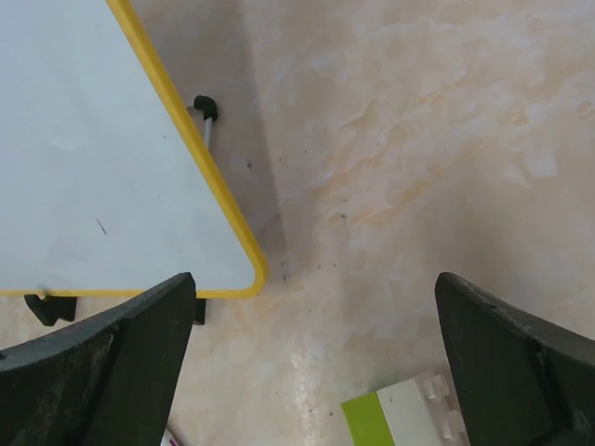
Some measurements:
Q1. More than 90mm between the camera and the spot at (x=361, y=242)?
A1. Yes

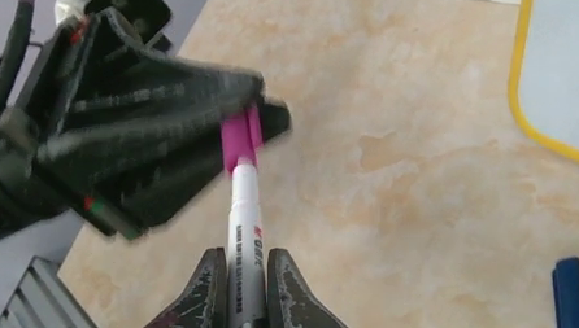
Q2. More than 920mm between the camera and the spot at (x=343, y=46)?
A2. No

